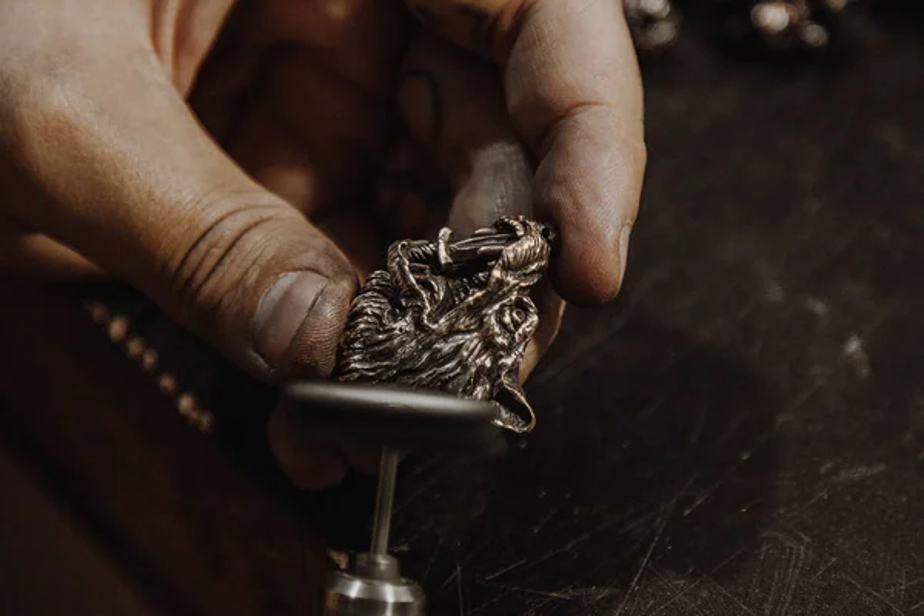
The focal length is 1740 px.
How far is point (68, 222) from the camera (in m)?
0.28
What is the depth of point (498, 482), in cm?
32.5
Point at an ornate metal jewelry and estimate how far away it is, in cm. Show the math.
Location: (453, 316)
Endpoints: (339, 379), (547, 264)
Apparent span = sqrt((547 - 339)^2 + (379 - 264)^2) = 238 px
Actual span ≈ 3.6 cm
Depth = focal length * actual span / apparent span = 1740 * 3.6 / 238 = 26.3 cm
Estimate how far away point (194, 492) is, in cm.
31.9
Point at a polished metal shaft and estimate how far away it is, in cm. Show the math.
Location: (384, 502)
Endpoints: (378, 555), (390, 450)
Apparent span = sqrt((390 - 378)^2 + (555 - 450)^2) = 106 px
Actual span ≈ 1.5 cm
Depth = focal length * actual span / apparent span = 1740 * 1.5 / 106 = 24.6 cm
